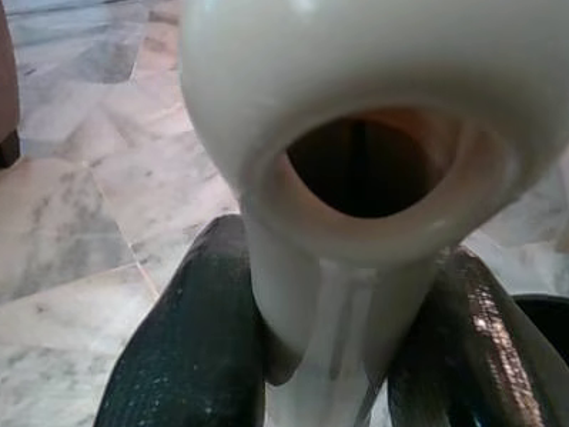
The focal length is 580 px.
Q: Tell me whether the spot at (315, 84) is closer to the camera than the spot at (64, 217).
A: Yes
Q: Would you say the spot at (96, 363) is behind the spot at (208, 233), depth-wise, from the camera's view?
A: Yes
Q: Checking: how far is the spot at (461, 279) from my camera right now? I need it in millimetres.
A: 74
